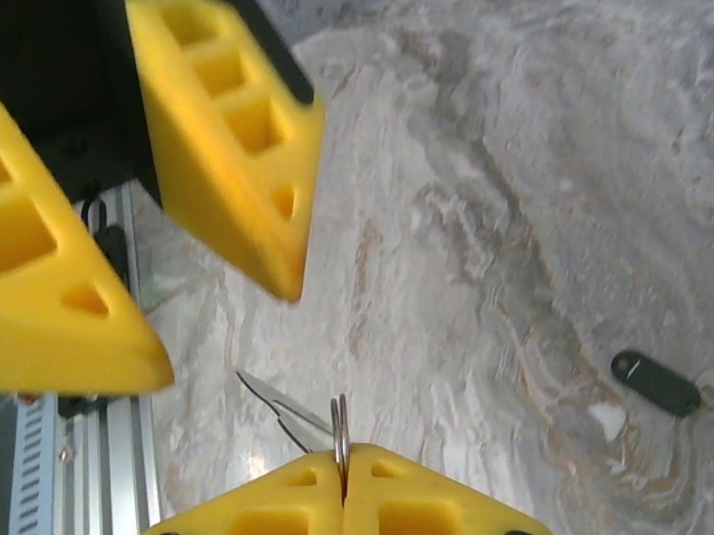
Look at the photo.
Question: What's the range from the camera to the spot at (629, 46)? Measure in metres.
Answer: 0.461

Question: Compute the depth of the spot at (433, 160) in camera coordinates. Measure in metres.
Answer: 0.455

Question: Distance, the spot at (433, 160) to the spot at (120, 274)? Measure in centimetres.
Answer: 30.7

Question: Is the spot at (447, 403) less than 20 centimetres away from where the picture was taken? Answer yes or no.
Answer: No.

